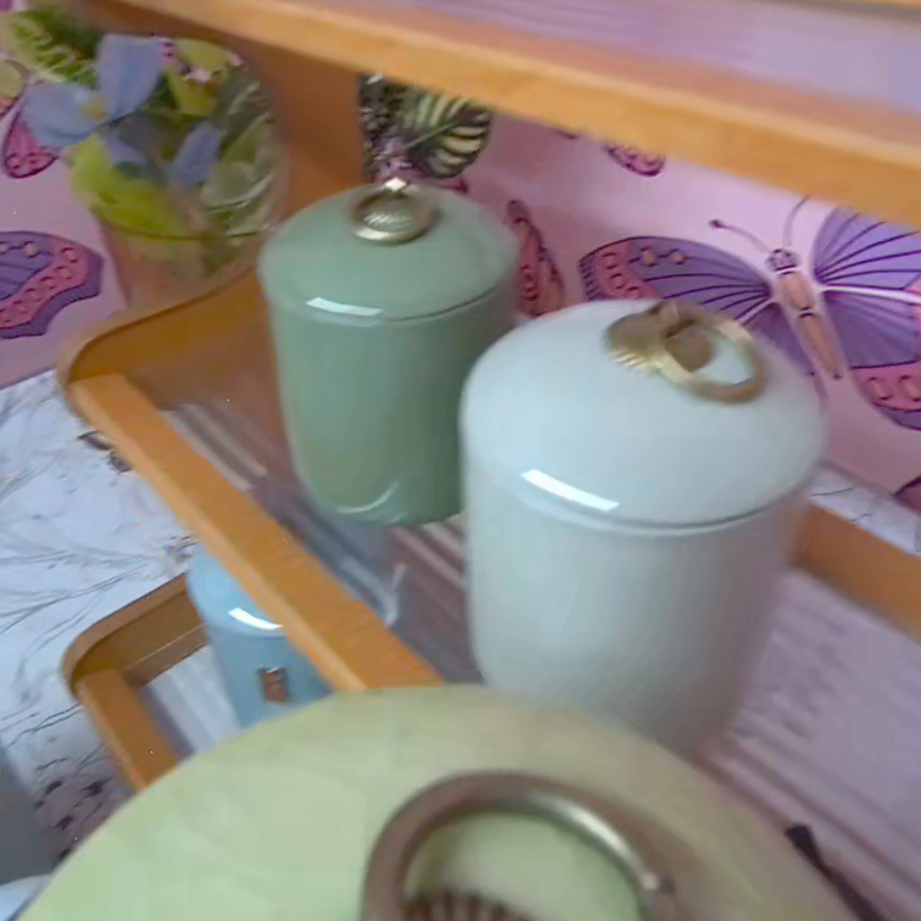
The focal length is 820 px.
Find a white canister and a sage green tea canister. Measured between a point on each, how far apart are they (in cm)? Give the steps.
White canister: at (643, 431), depth ≈ 15.8 cm
Sage green tea canister: at (391, 269), depth ≈ 21.8 cm
Difference in the image plane ≈ 6.7 cm
Depth difference = 21.8 - 15.8 = 6.0 cm
Distance = √(difference in the image plane² + depth difference²) = √(6.7² + 6.0²) = 9.0 cm
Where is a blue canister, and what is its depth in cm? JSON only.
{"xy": [269, 675], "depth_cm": 31.7}
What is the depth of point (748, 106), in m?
0.120
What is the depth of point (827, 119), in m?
0.114
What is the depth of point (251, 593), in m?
0.248
